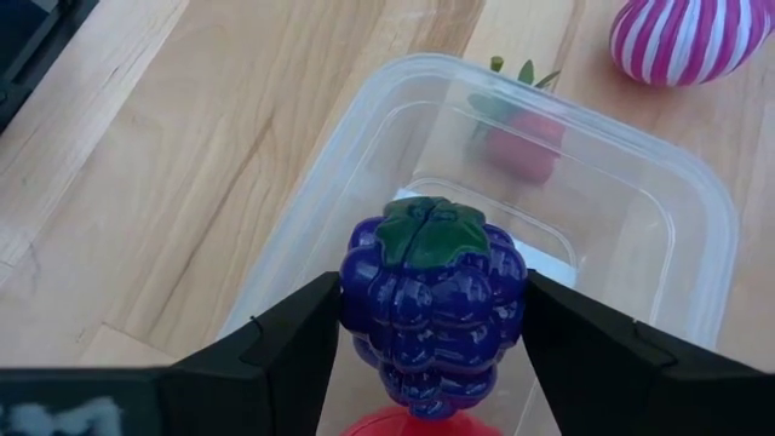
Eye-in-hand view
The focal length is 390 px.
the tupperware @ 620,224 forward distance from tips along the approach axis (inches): 2.5
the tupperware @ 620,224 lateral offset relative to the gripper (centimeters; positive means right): +9.0
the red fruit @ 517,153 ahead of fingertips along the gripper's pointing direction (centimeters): 6.8
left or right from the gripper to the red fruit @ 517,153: right
